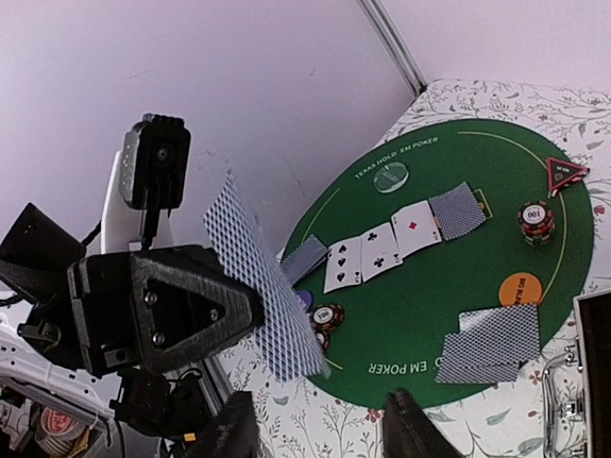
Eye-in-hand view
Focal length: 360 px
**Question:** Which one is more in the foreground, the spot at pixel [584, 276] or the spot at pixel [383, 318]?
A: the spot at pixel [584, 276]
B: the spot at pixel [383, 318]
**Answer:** A: the spot at pixel [584, 276]

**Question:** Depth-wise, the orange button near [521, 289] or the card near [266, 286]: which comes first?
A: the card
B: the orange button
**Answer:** A: the card

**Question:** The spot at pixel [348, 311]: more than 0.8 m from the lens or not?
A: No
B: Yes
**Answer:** A: No

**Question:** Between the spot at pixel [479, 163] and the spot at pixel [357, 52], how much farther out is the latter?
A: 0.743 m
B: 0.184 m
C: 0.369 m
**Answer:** B: 0.184 m

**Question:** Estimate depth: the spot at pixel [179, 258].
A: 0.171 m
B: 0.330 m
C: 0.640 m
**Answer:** A: 0.171 m

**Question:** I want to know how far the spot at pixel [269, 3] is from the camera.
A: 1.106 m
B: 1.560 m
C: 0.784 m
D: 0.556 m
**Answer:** D: 0.556 m

